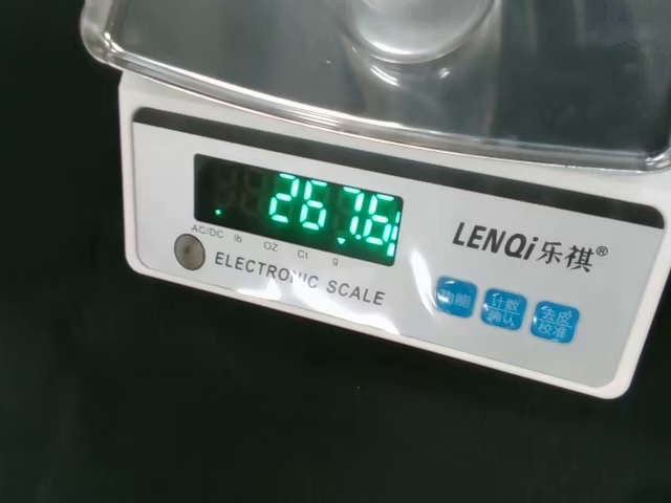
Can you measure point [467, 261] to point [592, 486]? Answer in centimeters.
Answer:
9.4
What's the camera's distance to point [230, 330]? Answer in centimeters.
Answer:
26.3
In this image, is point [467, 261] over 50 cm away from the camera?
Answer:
no
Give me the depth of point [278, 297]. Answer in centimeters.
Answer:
24.0
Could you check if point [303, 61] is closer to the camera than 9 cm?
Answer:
no
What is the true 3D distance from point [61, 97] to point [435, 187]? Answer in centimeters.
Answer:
18.6
